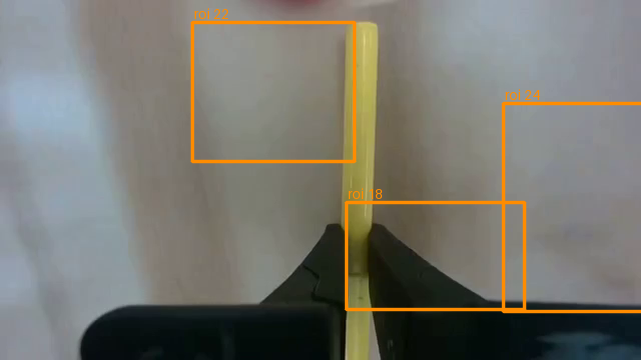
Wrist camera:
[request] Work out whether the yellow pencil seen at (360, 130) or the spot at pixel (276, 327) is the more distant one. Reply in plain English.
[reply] Of the yellow pencil seen at (360, 130) and the spot at pixel (276, 327), the camera is farther from the yellow pencil seen at (360, 130).
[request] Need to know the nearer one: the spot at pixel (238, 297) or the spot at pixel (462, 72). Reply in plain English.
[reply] Looking at the spot at pixel (238, 297) and the spot at pixel (462, 72), the camera sits closer to the spot at pixel (462, 72).
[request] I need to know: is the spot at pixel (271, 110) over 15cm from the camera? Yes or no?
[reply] No.
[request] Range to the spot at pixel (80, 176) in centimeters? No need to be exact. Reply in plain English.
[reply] The depth of the spot at pixel (80, 176) is 12cm.
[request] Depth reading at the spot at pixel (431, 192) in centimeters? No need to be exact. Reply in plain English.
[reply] Seen from the camera, the spot at pixel (431, 192) lies at a depth of 11cm.
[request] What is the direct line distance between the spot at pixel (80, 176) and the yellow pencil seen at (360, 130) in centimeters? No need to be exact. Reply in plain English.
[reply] A string stretched from the spot at pixel (80, 176) to the yellow pencil seen at (360, 130) would measure 10cm.
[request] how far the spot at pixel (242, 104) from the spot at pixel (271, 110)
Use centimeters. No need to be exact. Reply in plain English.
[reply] A string stretched from the spot at pixel (242, 104) to the spot at pixel (271, 110) would measure 1cm.
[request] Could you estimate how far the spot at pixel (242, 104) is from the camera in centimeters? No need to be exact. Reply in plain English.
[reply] The spot at pixel (242, 104) is at a depth of 11cm.
